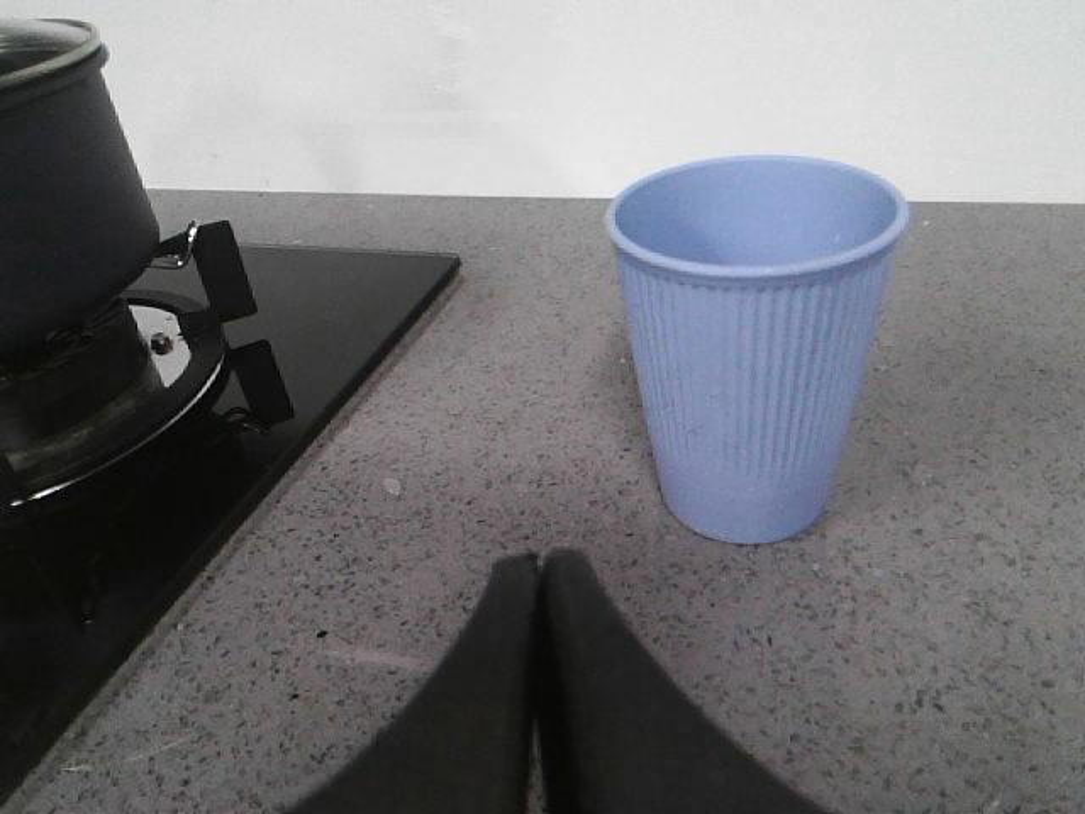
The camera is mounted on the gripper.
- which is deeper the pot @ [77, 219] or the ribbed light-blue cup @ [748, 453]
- The pot
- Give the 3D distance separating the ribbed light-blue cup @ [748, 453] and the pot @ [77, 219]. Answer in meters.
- 0.254 m
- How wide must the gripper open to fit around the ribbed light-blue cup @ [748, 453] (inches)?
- 2.7 in
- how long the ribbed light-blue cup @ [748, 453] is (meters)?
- 0.119 m
